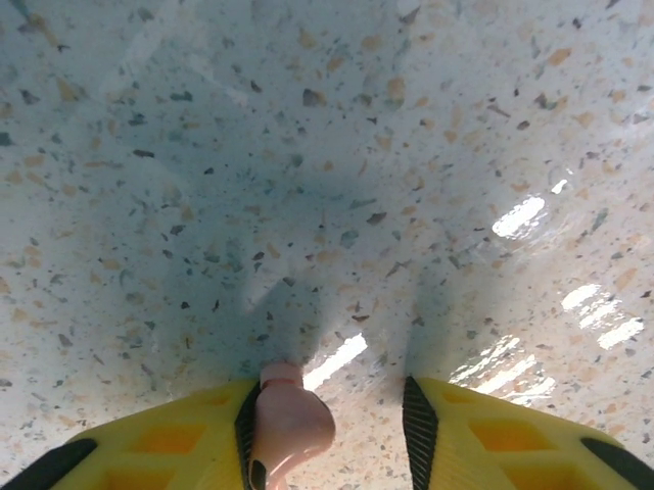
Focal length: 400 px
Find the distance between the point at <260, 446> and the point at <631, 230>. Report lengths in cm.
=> 8.6cm.
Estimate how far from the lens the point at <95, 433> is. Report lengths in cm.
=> 6.5cm.
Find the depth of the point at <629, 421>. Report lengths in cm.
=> 10.3cm.
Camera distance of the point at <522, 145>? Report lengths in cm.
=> 7.2cm.
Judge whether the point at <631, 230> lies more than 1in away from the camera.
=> Yes.
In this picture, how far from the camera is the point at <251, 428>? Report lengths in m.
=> 0.080m.
